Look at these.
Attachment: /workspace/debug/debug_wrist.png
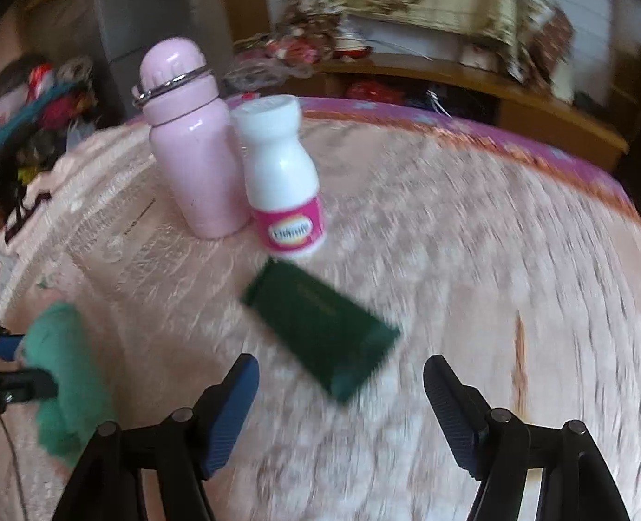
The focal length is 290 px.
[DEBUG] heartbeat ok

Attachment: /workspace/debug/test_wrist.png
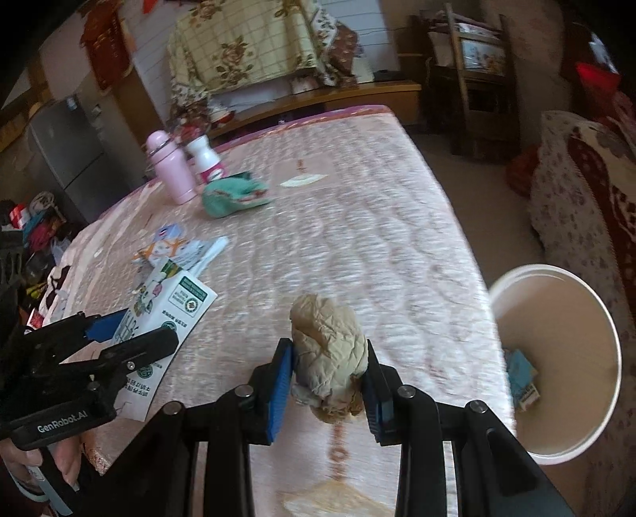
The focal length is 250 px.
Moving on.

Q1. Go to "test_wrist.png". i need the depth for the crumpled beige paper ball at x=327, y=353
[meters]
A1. 0.092

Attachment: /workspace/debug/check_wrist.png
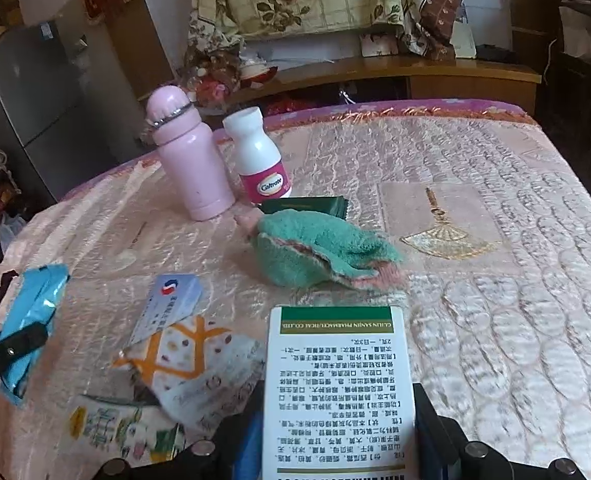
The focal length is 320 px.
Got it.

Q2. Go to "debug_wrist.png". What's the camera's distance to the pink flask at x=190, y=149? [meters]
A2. 0.172

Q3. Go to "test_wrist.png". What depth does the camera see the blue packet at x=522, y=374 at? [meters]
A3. 0.319

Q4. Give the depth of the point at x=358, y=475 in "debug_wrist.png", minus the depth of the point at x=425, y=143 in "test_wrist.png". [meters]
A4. -1.129

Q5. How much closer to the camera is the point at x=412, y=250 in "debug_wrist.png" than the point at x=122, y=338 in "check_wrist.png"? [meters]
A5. 0.070

